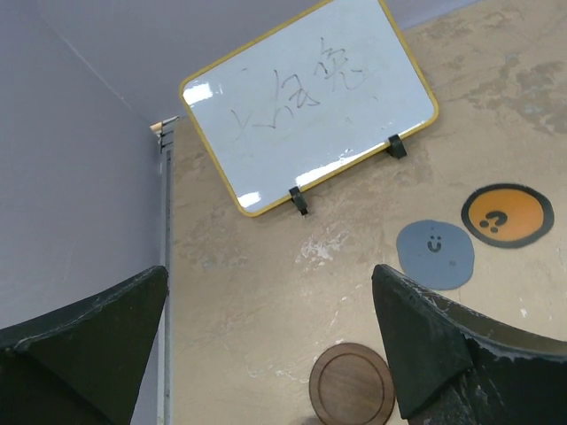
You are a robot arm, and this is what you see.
Turn this picture through a full turn: is the black-rimmed orange coaster @ (507,214) then on the left or right of it?

Right.

To get the black-rimmed orange coaster @ (507,214) more centred, should the arm rotate the camera a bit right?

Yes.

